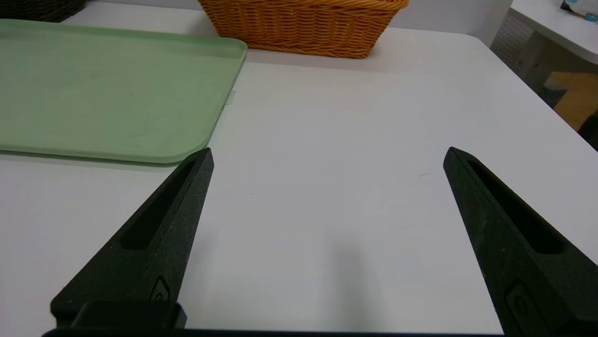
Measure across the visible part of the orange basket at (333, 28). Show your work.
Physical size ≈ 23.5 cm
Edges: (216, 29), (384, 29)
Size in the image = 384 − 216 = 168 px
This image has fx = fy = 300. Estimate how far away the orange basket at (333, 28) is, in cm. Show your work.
Distance from the camera = focal length × physical size ÷ size in the image = 300 × 23.5 ÷ 168 = 42.0 cm
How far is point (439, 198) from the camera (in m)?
0.252
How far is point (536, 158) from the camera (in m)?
0.302
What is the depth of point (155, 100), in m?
0.328
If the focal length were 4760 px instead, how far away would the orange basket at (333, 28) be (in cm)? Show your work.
Distance from the camera = focal length × physical size ÷ size in the image = 4760 × 23.5 ÷ 168 = 665.8 cm
